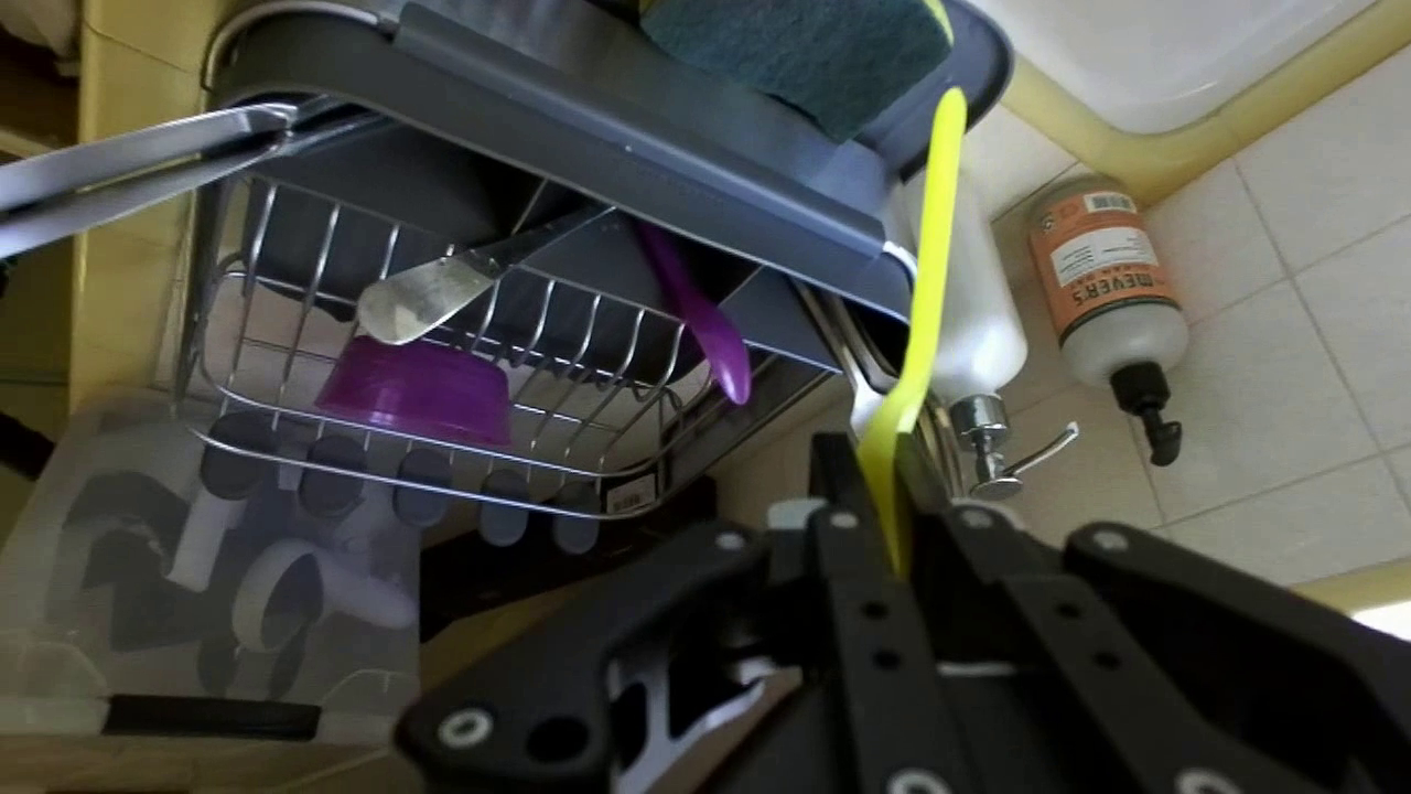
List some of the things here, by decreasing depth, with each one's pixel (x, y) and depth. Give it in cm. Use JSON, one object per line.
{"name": "metal dish rack", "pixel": [612, 428], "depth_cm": 65.8}
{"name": "clear plastic bin", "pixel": [154, 581], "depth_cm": 61.0}
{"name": "purple bowl", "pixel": [418, 387], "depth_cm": 47.1}
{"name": "white soap dispenser", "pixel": [982, 347], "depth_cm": 43.7}
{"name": "purple spoon", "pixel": [721, 343], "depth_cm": 34.6}
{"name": "metal butter knife", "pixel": [399, 309], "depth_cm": 28.7}
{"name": "metal tongs", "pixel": [55, 195], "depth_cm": 23.4}

